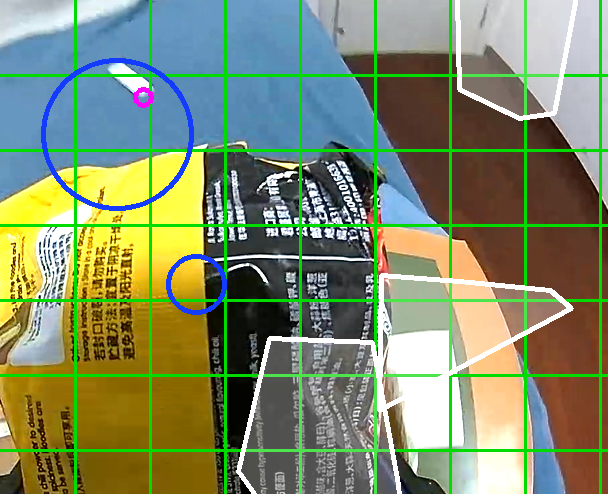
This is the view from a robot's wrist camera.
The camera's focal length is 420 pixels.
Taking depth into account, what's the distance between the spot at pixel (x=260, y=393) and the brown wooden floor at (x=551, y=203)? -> My estimate is 176.6cm.
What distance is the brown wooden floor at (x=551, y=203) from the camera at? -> The brown wooden floor at (x=551, y=203) sits about 148.4cm away.
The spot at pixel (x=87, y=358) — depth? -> The depth is 6.7cm.
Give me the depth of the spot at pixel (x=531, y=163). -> Close to 157.5cm.
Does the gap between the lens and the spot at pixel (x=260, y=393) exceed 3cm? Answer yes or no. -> Yes.
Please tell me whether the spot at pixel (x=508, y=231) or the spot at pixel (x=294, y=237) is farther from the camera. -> The spot at pixel (x=508, y=231), it's more distant.
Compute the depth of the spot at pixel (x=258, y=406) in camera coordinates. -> Depth: 7.3cm.
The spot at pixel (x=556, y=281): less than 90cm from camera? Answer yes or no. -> No.
